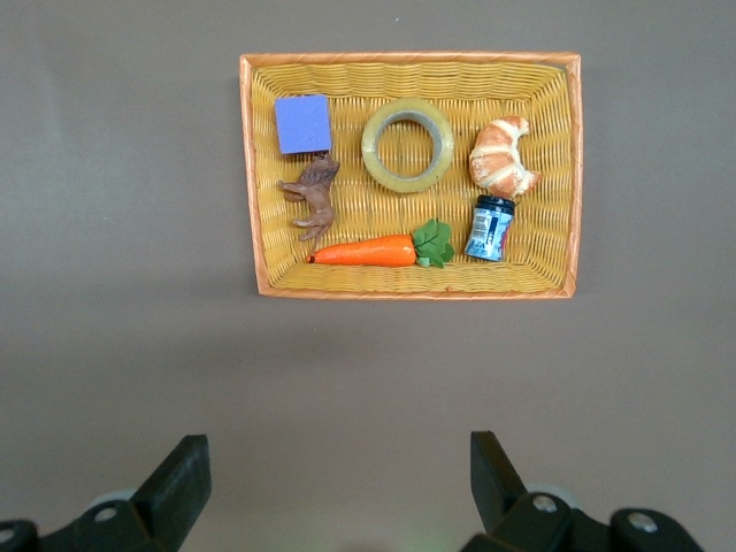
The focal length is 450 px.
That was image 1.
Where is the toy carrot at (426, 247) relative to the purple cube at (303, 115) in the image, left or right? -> Right
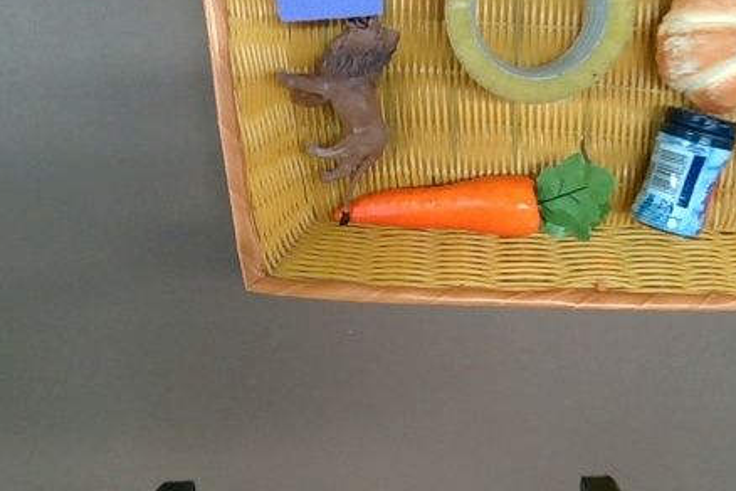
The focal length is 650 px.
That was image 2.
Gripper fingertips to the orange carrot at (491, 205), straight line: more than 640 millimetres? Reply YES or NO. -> NO
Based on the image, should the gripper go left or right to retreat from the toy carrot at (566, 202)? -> Left
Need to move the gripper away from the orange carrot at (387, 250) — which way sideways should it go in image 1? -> Left
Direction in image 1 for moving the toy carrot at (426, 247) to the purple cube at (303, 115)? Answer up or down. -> Up
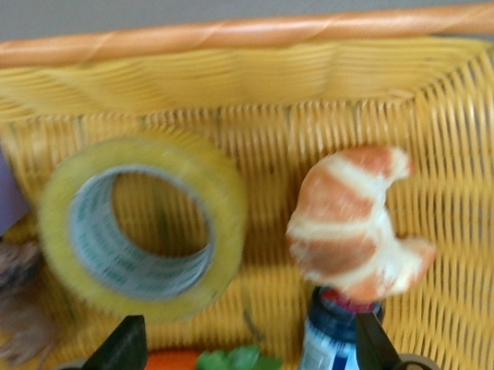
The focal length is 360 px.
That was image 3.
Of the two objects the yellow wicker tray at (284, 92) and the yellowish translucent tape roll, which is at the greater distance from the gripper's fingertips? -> The yellow wicker tray
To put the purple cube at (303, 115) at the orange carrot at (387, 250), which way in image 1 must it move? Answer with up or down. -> Down
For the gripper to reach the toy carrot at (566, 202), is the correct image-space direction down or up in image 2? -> Up
